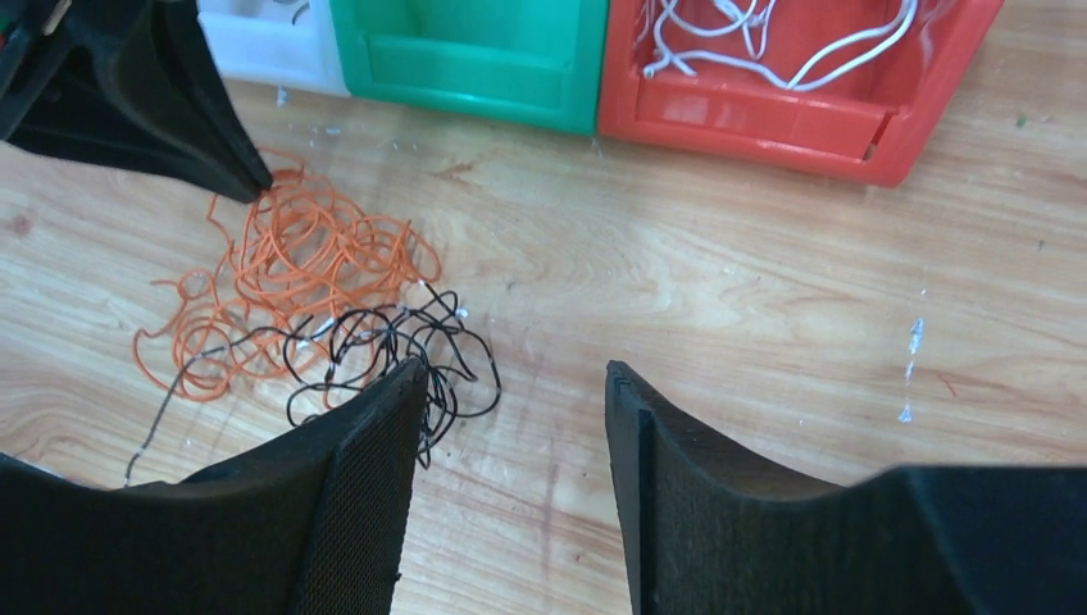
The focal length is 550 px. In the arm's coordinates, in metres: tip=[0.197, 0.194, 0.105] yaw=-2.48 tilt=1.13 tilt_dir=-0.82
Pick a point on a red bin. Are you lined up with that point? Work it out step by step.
Red bin: pixel (821, 122)
Where the gripper would land, going straight down: (565, 403)
Offset right in the picture: about 0.102 m
Offset up in the picture: about 0.099 m
Picture right, in the arm's axes = (cos(yaw), sin(yaw)) = (cos(-2.48), sin(-2.48)) = (-0.789, -0.614)
Picture up, in the arm's axes = (-sin(yaw), cos(yaw)) = (0.614, -0.789)
Move = offset right * picture right + offset up * picture up = 0.102 * (-0.789, -0.614) + 0.099 * (0.614, -0.789) = (-0.020, -0.141) m
Goal = tip + move = (0.197, 0.194) + (-0.020, -0.141) = (0.177, 0.053) m
Distance to move = sqrt((-0.020)^2 + (-0.141)^2) = 0.142 m
Lined up (within 0.02 m)? 0.142 >= 0.02, so no
